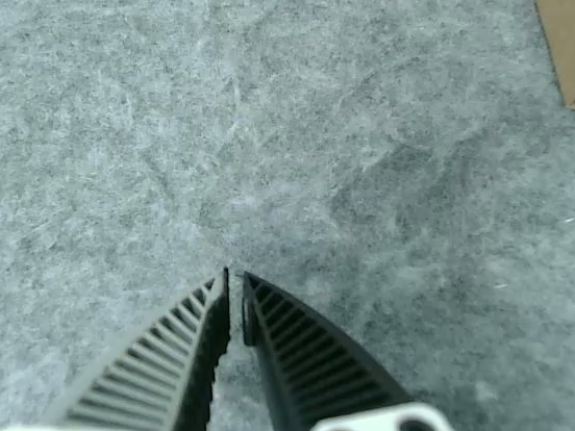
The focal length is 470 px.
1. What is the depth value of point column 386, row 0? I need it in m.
Around 0.185 meters.
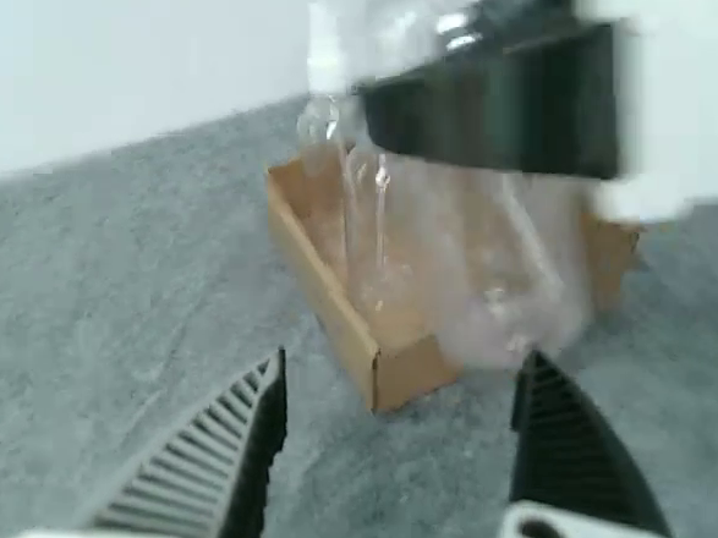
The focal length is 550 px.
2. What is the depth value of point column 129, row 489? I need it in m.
Around 0.081 meters.
